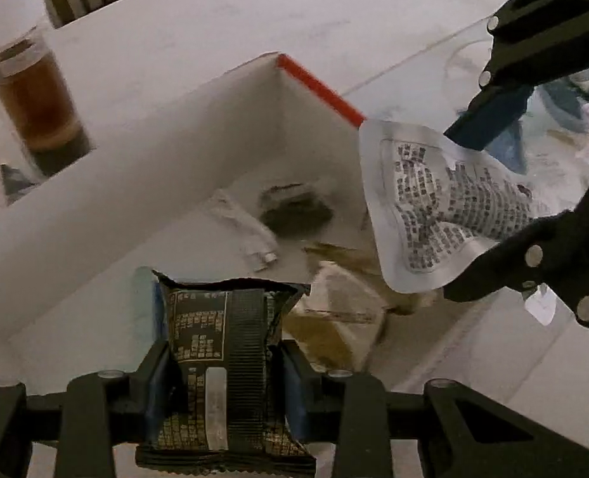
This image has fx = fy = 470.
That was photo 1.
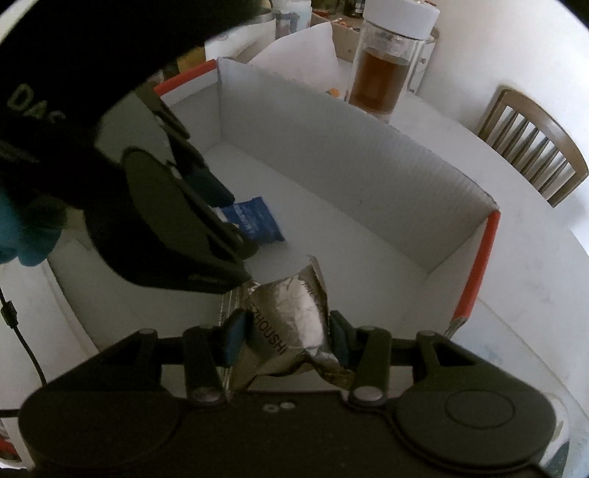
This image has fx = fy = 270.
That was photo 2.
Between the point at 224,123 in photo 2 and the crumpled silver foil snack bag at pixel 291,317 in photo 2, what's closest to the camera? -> The crumpled silver foil snack bag at pixel 291,317 in photo 2
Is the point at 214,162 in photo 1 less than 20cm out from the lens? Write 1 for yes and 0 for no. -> 0
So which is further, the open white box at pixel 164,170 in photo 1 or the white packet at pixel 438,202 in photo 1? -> The open white box
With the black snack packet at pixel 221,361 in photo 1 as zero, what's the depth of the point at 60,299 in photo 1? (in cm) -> 20.6cm
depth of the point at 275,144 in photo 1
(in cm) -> 38.1cm
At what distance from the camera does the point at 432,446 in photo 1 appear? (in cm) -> 8.1cm
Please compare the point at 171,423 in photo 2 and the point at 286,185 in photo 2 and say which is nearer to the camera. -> The point at 171,423 in photo 2
